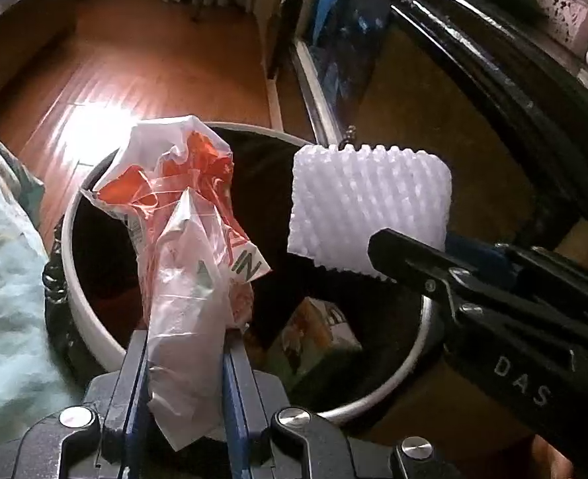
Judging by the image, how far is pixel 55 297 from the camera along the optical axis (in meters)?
0.172

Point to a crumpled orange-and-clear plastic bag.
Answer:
[188, 226]

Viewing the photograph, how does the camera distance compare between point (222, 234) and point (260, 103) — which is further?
point (260, 103)

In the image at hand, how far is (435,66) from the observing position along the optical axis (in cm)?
36.4

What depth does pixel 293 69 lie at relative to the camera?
3.218ft

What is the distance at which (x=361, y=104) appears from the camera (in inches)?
21.09

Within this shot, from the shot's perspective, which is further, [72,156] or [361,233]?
[72,156]

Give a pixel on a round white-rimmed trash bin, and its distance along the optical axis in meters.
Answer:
(95, 326), 0.143 meters

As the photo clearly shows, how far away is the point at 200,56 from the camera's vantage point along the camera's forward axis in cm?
152.4

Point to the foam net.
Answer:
[368, 206]

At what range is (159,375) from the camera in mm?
99

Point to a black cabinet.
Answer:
(465, 2)

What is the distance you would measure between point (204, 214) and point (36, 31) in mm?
1433

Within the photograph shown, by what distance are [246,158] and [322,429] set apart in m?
0.233

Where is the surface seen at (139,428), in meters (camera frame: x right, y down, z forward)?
(-0.032, 0.042, 0.078)

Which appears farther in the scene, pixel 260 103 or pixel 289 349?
pixel 260 103

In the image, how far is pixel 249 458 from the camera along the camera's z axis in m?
0.073

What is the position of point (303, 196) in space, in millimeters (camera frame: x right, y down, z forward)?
(4, -19, 184)

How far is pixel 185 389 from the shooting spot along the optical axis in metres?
0.102

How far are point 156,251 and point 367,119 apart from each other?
45.6 centimetres
